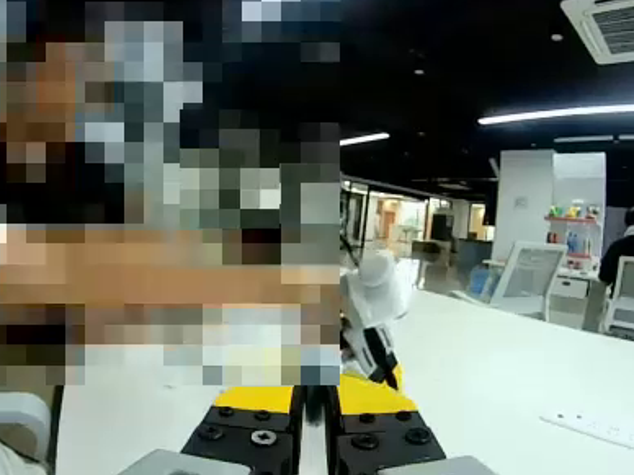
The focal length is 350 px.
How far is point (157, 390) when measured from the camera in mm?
399

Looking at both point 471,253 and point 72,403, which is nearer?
point 72,403

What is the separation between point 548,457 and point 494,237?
17.957 feet

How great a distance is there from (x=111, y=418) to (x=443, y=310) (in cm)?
96.5

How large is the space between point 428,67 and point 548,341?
303.9 cm

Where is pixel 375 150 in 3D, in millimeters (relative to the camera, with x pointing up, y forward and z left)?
(1419, 5488, -956)

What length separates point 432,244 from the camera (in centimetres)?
551.7

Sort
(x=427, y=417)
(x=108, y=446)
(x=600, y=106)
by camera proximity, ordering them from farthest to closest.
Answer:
(x=600, y=106), (x=427, y=417), (x=108, y=446)

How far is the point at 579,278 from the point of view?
2195mm

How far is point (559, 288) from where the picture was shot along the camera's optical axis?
227.4 centimetres

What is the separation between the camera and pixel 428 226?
5485 mm

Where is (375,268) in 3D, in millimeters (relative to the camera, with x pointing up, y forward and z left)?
(-32, 347, -59)

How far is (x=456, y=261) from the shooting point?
5.483 metres

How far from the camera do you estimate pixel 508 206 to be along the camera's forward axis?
4.860 metres

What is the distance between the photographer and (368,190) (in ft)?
17.884

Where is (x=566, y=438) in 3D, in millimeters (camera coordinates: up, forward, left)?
(-279, 311, -329)

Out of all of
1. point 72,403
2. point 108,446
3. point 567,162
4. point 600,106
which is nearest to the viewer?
point 108,446

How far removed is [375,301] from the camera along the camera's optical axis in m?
0.346

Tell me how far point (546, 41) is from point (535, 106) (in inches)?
55.47

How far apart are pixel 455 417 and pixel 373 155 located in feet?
17.627

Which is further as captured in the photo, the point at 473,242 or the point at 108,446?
the point at 473,242

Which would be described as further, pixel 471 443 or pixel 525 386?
pixel 525 386

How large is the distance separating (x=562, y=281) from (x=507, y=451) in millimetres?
2627
